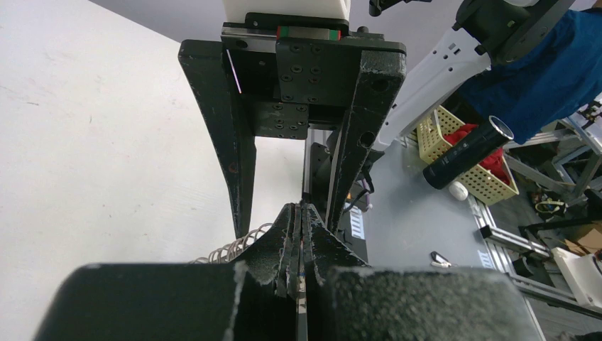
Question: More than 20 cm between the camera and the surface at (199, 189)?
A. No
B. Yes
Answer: B

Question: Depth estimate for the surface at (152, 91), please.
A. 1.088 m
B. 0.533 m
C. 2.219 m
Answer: B

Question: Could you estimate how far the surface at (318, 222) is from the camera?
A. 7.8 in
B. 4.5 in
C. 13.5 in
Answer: B

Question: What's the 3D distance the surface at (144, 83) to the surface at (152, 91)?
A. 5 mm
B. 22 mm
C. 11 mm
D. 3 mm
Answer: B

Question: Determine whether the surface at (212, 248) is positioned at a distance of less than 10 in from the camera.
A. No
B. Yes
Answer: A

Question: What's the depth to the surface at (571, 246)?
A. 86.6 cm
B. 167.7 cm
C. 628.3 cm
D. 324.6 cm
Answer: D

